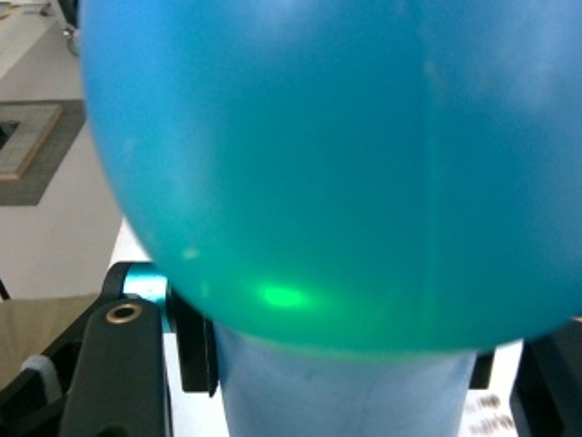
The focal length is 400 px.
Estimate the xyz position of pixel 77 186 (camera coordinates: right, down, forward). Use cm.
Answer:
(-73.6, -11.0, 133.4)

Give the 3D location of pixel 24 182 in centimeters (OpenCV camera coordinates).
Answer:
(-93.5, -12.5, 135.1)

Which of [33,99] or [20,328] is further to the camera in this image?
[33,99]

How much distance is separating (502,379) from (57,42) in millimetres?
2563

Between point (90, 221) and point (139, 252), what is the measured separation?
1.07 m

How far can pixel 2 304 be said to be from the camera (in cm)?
39.6

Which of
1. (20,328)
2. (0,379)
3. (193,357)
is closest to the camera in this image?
(193,357)

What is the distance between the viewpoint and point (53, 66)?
1924 millimetres

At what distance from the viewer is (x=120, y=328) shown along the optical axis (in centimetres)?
6.4

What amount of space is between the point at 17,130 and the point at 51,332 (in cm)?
150.7

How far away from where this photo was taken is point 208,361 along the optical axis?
8.3cm

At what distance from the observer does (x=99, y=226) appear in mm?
1212

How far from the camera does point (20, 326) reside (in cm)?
37.7

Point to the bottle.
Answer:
(368,182)

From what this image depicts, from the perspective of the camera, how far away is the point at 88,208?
126.4cm

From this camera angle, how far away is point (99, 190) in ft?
4.34

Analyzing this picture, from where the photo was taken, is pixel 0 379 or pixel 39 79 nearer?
pixel 0 379

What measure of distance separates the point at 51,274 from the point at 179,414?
42.44 inches
